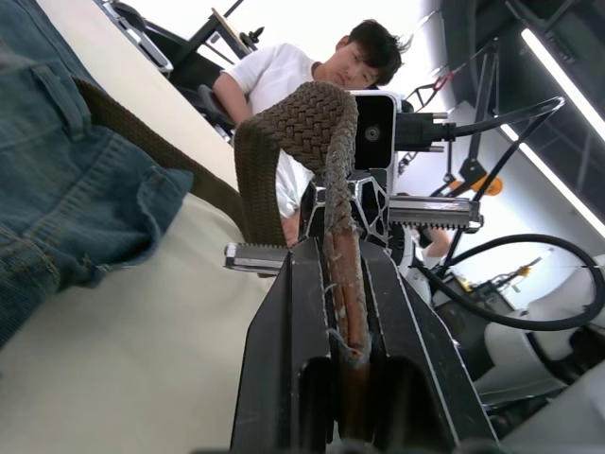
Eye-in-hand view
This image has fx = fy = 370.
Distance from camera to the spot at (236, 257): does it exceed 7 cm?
Yes.
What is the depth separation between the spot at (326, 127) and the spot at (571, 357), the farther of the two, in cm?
16.5 cm.
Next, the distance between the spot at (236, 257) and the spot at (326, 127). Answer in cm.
7.5 cm.
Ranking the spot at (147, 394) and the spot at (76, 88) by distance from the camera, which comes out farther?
The spot at (76, 88).
